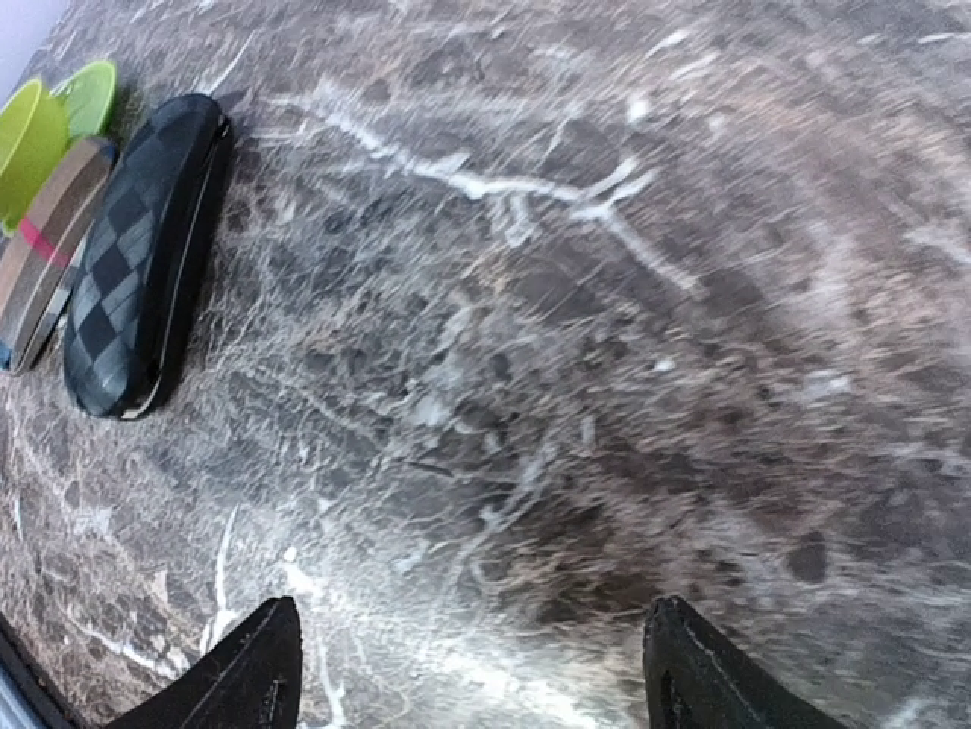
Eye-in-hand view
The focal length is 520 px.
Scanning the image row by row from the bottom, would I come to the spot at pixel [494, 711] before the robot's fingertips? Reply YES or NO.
YES.
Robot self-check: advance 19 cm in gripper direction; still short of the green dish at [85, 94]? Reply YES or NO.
YES
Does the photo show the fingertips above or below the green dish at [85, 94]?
The fingertips appear below the green dish at [85, 94] in the photo.
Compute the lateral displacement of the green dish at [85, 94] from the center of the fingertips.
Estimate: 29 cm left.
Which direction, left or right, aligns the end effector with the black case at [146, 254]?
I'd say left.
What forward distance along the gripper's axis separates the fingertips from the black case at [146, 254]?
That'd be 12 cm.
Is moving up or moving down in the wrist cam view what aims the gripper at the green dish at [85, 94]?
Shift up, then it points at the green dish at [85, 94].
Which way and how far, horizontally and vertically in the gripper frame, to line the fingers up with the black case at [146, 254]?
To line the gripper up with the black case at [146, 254] in its own frame, it should move 13 cm left and 5 cm up.
